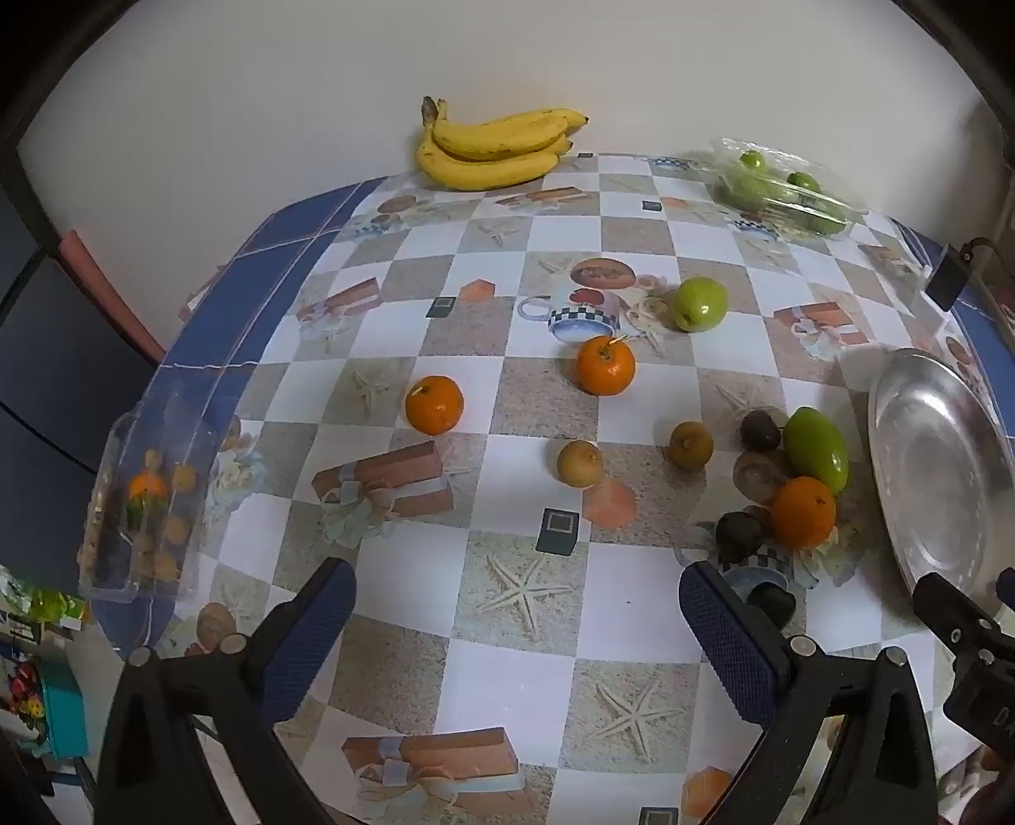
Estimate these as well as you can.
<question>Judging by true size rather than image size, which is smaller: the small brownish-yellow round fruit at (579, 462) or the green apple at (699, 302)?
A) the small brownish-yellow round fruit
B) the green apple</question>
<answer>A</answer>
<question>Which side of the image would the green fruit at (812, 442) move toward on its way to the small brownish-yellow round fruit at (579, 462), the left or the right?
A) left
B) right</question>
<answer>A</answer>
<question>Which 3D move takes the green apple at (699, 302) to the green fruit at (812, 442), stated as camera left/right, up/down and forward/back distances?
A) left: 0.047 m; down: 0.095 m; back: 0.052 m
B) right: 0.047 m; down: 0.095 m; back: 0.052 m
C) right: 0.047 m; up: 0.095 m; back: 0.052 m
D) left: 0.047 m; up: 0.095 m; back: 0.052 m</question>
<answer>B</answer>
